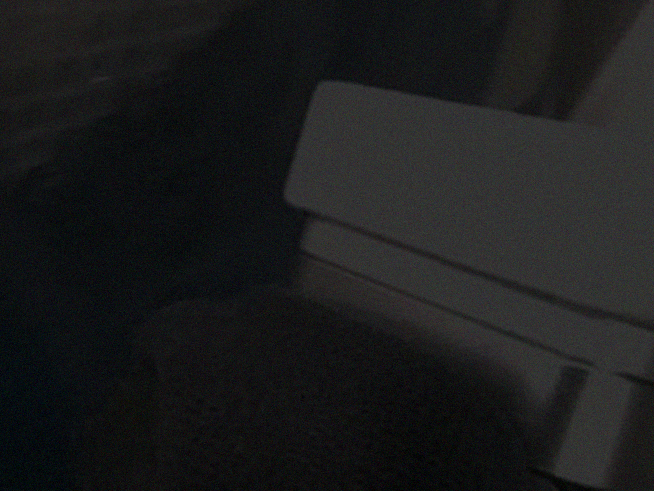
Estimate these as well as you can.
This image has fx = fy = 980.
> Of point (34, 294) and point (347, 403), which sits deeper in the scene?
point (34, 294)
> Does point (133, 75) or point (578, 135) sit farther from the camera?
point (133, 75)
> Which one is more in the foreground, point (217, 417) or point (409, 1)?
point (217, 417)
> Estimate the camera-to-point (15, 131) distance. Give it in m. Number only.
0.166
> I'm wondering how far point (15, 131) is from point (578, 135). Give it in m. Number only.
0.114
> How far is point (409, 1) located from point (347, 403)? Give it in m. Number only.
0.233
